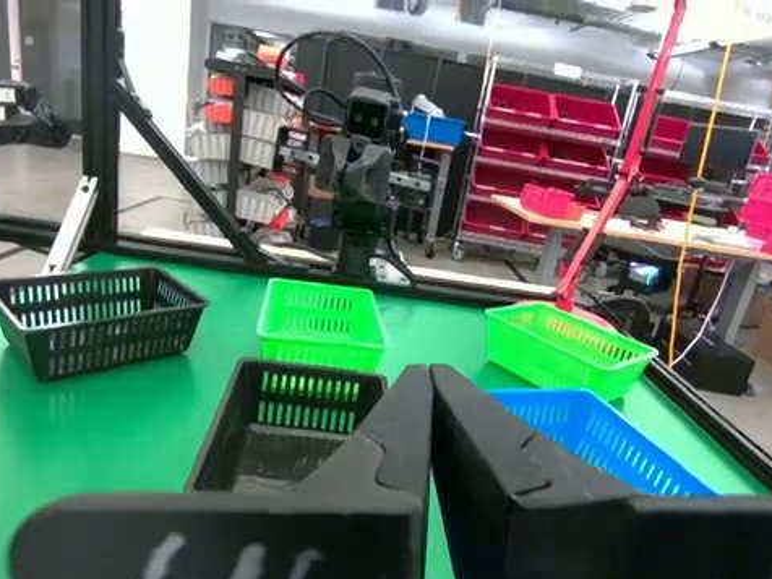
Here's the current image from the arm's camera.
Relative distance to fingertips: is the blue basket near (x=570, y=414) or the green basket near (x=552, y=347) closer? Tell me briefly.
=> The blue basket.
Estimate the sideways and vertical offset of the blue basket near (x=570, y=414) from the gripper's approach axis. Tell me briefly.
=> It's 151 mm right and 189 mm down.
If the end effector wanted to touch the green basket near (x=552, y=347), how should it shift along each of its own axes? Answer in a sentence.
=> Move the gripper 163 mm right, 173 mm down and 368 mm forward.
